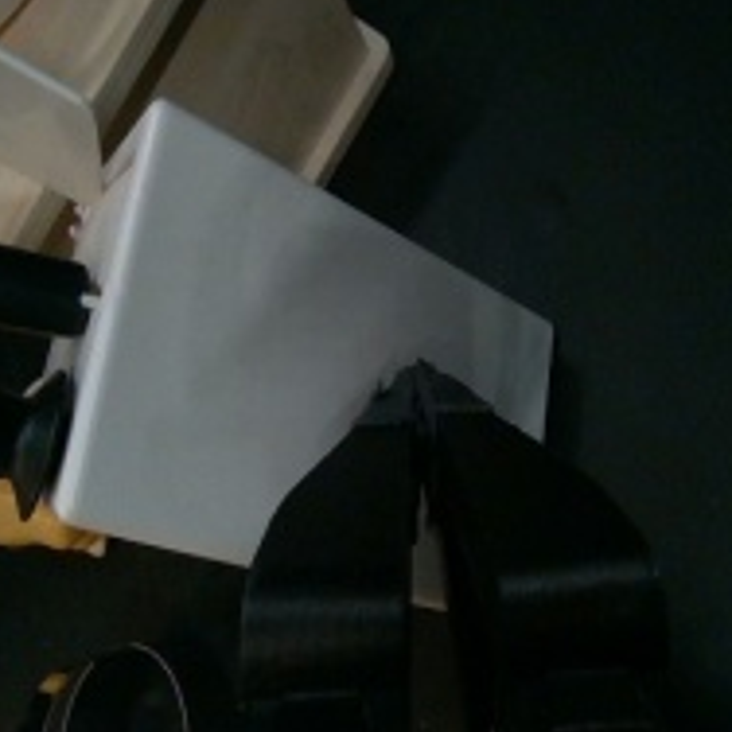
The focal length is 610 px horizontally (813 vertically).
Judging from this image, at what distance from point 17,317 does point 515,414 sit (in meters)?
0.129

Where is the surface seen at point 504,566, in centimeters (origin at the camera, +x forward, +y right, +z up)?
(7.5, 1.7, -1.8)

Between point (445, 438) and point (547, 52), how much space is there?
0.581ft

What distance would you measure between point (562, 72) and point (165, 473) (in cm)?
19.0

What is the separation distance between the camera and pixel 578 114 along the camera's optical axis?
0.227 m

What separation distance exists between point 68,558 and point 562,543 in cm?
26.3

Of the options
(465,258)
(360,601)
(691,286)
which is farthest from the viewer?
(465,258)

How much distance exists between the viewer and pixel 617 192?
0.707 feet

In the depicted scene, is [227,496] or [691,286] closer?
[227,496]

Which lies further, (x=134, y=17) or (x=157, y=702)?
(x=157, y=702)

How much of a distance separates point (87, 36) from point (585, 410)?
178mm

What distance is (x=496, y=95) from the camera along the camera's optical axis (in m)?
0.243

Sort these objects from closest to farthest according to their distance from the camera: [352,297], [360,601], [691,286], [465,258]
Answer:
[360,601] < [352,297] < [691,286] < [465,258]

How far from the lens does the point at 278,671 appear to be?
73mm

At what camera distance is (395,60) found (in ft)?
0.871

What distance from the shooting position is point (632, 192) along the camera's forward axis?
0.213 metres

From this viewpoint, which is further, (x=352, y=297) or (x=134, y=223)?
(x=352, y=297)

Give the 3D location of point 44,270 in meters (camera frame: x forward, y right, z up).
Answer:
(0.123, -0.064, 0.014)

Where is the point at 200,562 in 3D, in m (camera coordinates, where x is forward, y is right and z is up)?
(0.254, -0.067, -0.060)

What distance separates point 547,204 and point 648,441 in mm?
74

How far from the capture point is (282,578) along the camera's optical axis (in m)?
0.076

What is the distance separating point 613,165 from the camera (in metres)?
0.218

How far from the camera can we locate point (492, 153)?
238mm
